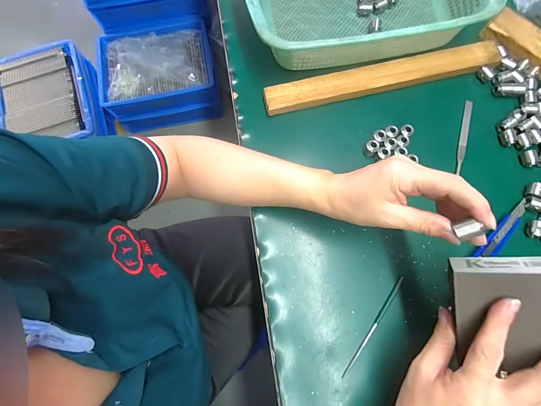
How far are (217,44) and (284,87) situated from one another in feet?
2.77

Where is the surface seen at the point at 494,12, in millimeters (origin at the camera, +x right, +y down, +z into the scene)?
(248, -211, 322)

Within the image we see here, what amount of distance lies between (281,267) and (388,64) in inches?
11.66

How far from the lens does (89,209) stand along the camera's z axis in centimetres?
24.1

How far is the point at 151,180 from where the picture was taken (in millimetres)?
300

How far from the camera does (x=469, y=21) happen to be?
0.32m

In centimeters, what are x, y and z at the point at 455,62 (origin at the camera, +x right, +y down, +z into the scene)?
(24.2, -18.4, 37.9)

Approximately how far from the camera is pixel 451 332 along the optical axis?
0.813 ft

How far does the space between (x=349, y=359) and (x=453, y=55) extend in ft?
1.31

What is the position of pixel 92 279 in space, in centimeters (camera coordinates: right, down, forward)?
(-13.7, 5.9, 22.4)

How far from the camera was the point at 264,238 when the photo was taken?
344 millimetres

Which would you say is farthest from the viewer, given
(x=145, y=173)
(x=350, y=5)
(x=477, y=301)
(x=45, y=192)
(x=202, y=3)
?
(x=202, y=3)

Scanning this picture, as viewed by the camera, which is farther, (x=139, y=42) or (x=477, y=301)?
(x=139, y=42)

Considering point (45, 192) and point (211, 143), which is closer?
point (45, 192)

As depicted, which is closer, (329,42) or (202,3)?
(329,42)

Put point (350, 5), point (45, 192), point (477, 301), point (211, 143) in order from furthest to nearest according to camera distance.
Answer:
point (350, 5) > point (211, 143) > point (477, 301) > point (45, 192)

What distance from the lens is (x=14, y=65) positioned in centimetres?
98.5

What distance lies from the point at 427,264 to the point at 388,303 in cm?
6.4

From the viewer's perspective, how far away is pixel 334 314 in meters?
0.32

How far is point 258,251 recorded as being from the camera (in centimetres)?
34.1

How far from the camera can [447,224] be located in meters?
0.22

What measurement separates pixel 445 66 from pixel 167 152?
36.8 centimetres

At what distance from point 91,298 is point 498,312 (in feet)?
0.99
